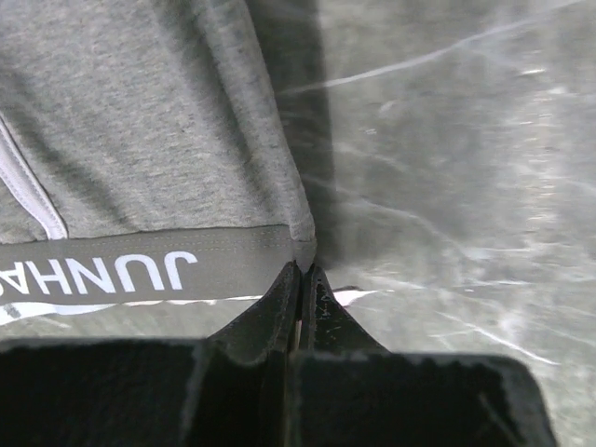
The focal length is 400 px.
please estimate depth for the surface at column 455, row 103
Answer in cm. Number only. 11.9
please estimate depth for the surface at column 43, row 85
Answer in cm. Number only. 14.0
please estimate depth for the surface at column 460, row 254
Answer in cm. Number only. 14.1
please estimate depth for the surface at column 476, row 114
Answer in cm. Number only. 11.9
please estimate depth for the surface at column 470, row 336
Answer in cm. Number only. 15.7
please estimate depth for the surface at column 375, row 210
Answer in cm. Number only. 14.0
